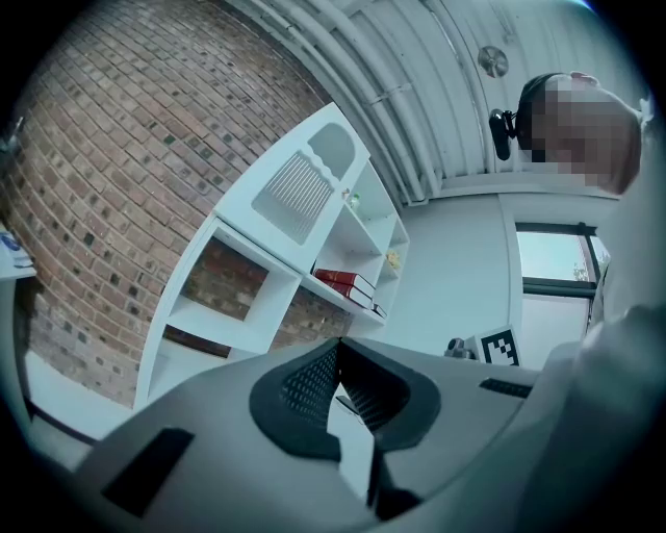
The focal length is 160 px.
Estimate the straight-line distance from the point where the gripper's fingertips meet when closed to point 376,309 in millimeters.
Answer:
765

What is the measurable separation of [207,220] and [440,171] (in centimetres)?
203.4

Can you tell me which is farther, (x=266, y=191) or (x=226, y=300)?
(x=226, y=300)

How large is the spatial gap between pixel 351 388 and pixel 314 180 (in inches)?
20.57

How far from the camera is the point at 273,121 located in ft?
2.057

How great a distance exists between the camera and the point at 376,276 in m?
0.790

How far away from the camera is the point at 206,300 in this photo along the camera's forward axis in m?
0.506

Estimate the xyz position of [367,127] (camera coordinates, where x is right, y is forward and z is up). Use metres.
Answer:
(0.274, 1.030, 1.092)

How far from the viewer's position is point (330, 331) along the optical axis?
994 mm

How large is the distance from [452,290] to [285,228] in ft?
4.068

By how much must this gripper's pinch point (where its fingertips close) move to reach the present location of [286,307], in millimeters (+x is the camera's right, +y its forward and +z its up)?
(-147, 331, -80)

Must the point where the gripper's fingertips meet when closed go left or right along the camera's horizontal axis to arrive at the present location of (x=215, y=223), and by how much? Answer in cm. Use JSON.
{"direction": "left", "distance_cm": 27.3}

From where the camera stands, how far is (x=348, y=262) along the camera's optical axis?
0.937m

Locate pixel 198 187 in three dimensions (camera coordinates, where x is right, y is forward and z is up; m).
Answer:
(-0.522, 0.460, 0.286)

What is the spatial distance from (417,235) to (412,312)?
77.3 cm

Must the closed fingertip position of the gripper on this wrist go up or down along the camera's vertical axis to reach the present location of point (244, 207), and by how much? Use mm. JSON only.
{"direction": "up", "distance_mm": 182}

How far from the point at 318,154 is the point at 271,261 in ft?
1.323

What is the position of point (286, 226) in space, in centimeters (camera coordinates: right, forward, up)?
(-13.0, 41.8, 9.9)

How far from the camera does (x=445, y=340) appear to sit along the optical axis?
0.892 metres

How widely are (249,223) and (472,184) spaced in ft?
6.321

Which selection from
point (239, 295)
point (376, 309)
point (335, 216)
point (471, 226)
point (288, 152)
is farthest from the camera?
point (471, 226)

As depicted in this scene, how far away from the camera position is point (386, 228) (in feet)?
3.016

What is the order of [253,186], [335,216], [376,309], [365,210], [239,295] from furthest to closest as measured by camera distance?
[365,210] → [376,309] → [239,295] → [335,216] → [253,186]

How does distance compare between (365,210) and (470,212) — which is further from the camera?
(470,212)

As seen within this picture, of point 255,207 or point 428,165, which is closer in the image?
point 255,207

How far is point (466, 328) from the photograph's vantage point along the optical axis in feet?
2.765

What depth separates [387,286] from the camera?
1026 mm
